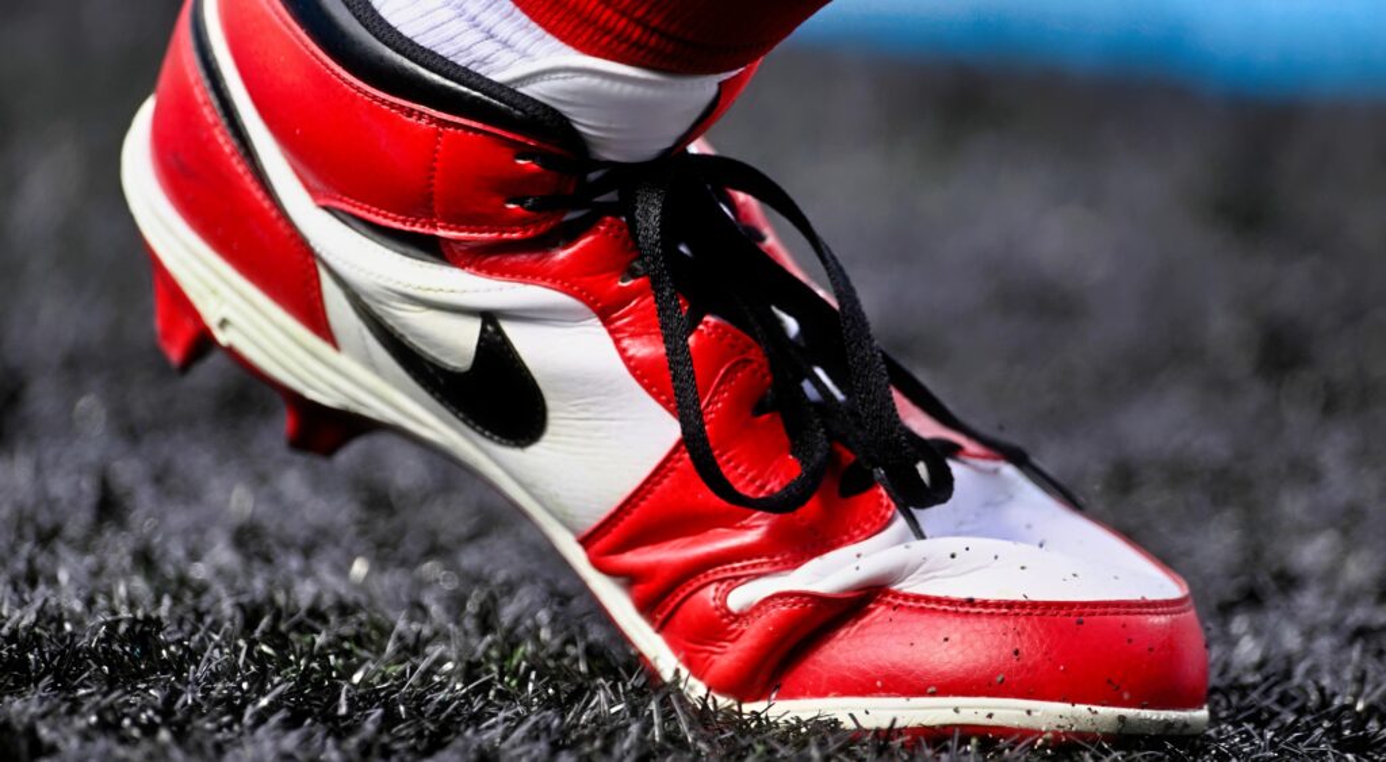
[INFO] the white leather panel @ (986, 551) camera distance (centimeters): 47
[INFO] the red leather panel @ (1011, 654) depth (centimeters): 45
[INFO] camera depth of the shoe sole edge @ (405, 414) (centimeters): 51
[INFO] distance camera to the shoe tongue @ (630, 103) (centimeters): 45
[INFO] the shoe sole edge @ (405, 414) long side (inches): 12
